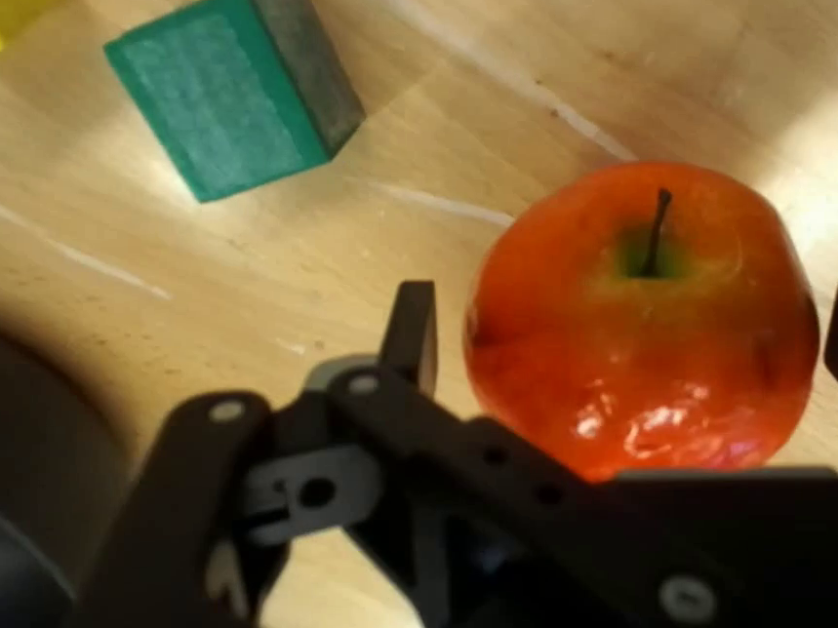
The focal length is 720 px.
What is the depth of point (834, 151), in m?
0.180
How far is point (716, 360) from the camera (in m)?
0.130
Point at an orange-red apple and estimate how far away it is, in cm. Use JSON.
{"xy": [642, 337], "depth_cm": 13.2}
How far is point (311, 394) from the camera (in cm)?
11.7
